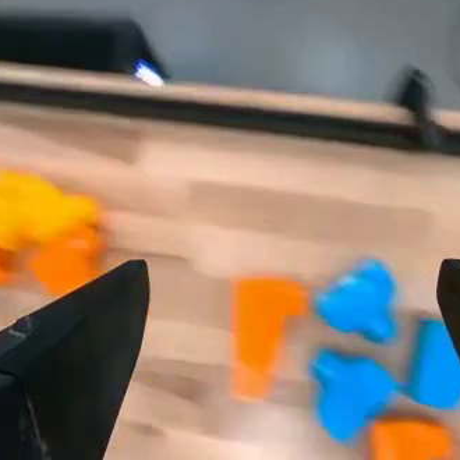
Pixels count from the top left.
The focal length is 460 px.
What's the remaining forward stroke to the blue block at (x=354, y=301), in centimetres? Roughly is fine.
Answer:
22
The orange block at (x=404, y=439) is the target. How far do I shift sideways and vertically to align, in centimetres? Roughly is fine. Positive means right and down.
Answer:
(10, 23)
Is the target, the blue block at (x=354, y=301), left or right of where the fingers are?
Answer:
right
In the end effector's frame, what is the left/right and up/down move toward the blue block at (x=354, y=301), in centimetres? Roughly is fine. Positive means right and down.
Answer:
(6, 14)
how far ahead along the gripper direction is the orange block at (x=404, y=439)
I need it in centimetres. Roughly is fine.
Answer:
16
